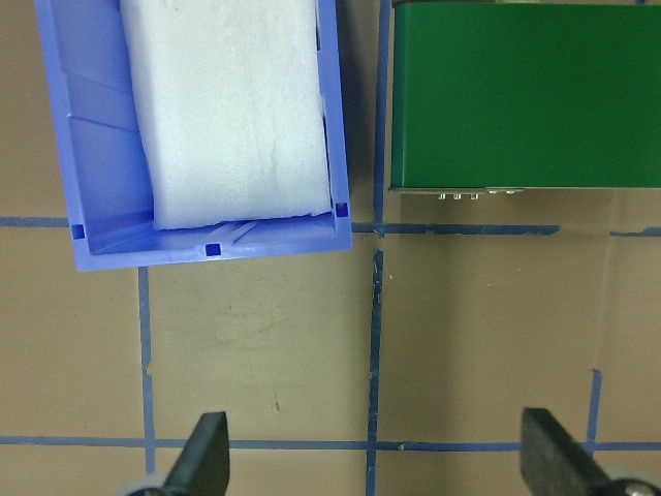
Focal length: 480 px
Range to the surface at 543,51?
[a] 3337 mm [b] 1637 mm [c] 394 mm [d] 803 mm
c
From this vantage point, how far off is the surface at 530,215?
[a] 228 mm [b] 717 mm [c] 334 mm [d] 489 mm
d
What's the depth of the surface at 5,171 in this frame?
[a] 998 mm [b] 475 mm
b
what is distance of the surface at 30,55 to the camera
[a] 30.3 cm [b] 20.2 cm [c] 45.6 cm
c
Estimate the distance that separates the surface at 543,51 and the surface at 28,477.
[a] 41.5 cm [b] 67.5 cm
b
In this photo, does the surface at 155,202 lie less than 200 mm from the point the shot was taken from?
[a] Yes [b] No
b
